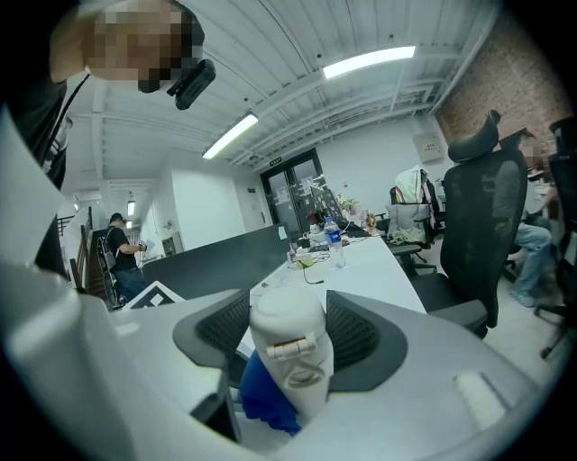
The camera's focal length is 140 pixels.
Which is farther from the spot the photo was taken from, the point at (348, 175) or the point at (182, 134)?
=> point at (348, 175)
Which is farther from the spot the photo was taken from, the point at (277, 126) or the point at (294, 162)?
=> point at (294, 162)
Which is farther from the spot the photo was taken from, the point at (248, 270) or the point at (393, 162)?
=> point at (393, 162)
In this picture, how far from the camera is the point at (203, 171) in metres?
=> 2.5
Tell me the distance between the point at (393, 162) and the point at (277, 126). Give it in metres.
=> 2.7
